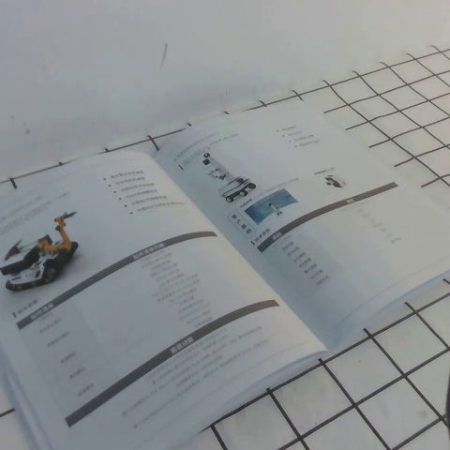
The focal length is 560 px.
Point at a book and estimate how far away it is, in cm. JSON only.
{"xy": [156, 290], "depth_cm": 44.9}
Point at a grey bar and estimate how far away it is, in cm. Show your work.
Position in the image: (174, 349)
Edges: (65, 417), (268, 300)
Size in pixels = √((268 − 65)² + (417 − 300)²) = 234 px
Physical size ≈ 16.9 cm
Depth = focal length × physical size / size in pixels = 560 × 16.9 / 234 = 40.4 cm
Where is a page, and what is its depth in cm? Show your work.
Position in the image: (130, 327)
Edges: (6, 376), (221, 235)
Size in pixels = √((221 − 6)² + (376 − 235)²) = 257 px
Physical size ≈ 20.3 cm
Depth = focal length × physical size / size in pixels = 560 × 20.3 / 257 = 44.2 cm
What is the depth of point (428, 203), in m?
0.579
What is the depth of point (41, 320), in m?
0.441
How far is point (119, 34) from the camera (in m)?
0.532
